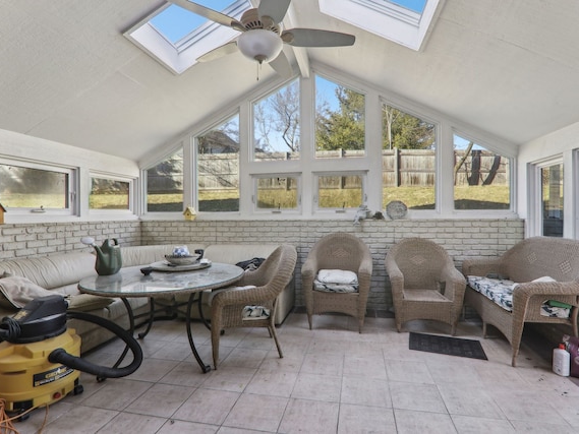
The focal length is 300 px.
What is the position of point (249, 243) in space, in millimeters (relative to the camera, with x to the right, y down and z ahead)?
(-565, 383, 4338)

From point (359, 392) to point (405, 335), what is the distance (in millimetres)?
1170

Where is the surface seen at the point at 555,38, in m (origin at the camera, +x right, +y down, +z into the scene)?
(1.80, -1.21, 1.94)

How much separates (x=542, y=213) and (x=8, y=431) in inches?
197

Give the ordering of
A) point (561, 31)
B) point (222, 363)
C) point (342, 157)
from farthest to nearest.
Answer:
point (342, 157), point (222, 363), point (561, 31)

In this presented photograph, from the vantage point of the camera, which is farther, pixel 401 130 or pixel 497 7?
pixel 401 130

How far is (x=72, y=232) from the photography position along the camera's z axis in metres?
3.72

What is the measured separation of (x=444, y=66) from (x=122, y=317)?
4.04 m

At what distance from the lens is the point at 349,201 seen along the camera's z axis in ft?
13.7

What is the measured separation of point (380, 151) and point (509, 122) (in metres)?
1.47

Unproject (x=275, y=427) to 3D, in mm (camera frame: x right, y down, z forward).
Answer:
(-80, 1236, 1752)

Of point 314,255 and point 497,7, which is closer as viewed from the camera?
point 497,7

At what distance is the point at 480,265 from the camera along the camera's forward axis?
328cm

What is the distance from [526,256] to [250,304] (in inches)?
114

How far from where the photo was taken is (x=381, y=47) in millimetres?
3077

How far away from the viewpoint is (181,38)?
332 cm

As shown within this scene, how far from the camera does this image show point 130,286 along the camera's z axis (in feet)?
7.05

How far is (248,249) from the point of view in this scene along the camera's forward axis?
4044 millimetres

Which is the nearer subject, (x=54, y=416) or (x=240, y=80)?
(x=54, y=416)

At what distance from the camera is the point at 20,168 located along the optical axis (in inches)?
129

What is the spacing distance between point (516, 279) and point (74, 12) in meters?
4.66

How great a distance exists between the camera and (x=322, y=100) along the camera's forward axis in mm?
4268

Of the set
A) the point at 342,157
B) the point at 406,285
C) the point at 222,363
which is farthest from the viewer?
the point at 342,157
